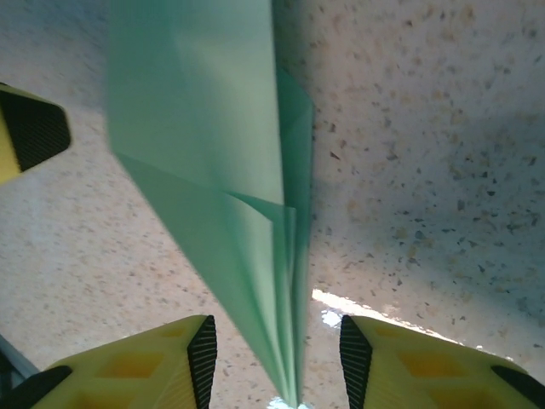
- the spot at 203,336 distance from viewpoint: 7.9 cm.
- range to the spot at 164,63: 16.5 cm.
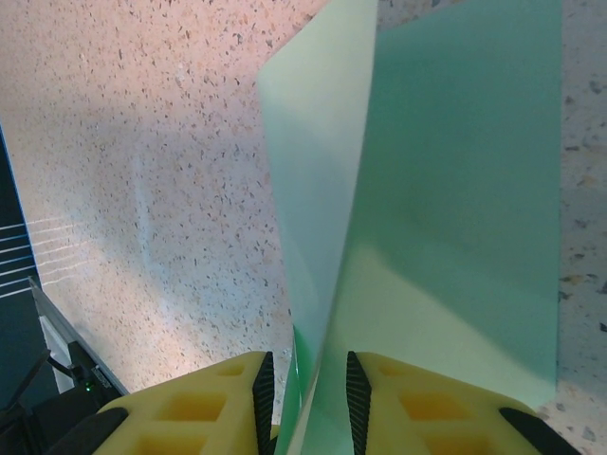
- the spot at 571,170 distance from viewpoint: 8.0 cm.
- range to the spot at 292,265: 15.1 cm.
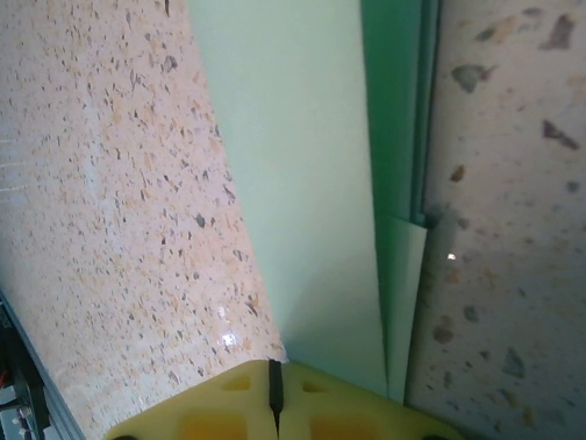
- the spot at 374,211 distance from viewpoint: 6.7 cm.
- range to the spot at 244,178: 8.5 cm.
